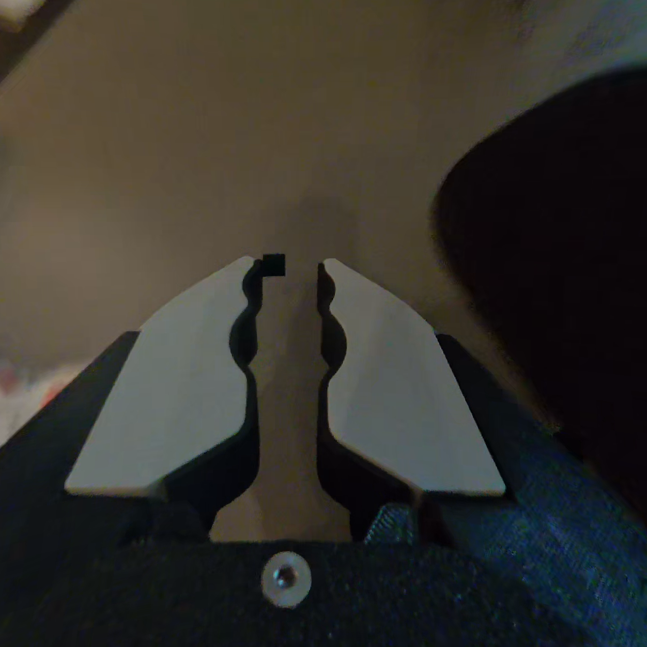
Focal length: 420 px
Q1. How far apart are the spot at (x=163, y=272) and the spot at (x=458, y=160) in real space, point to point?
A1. roughly 0.166 m

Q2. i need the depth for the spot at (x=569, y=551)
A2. roughly 0.061 m

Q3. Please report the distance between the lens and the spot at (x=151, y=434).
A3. roughly 0.070 m

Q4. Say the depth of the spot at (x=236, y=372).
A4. roughly 0.083 m

